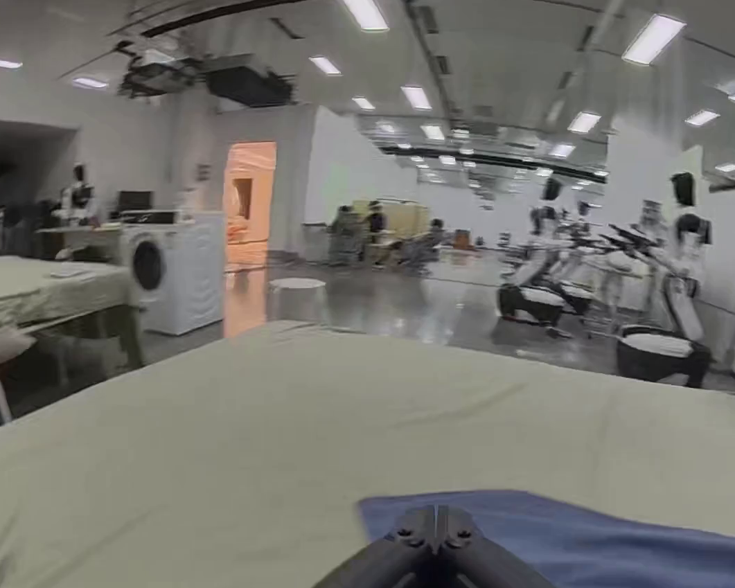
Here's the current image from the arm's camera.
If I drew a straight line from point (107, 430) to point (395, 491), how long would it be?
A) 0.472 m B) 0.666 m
A
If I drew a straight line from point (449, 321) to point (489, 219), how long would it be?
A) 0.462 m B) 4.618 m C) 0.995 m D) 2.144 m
B
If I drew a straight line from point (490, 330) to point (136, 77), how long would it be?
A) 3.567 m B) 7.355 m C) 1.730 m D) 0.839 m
B
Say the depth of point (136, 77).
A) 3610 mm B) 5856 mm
B
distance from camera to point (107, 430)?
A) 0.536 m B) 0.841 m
A
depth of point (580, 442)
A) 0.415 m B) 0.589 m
B
